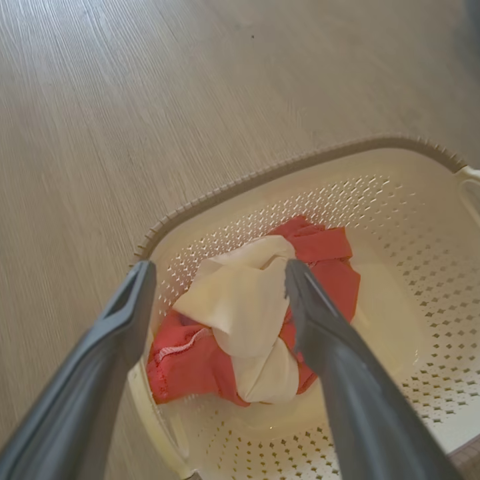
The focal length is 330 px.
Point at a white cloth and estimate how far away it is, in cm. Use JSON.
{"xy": [234, 301], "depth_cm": 26.9}
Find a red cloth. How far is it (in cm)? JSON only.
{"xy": [189, 365], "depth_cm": 24.3}
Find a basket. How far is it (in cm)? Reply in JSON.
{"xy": [465, 327], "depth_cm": 30.1}
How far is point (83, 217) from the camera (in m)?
0.437
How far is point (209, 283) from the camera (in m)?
0.277
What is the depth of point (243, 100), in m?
0.491
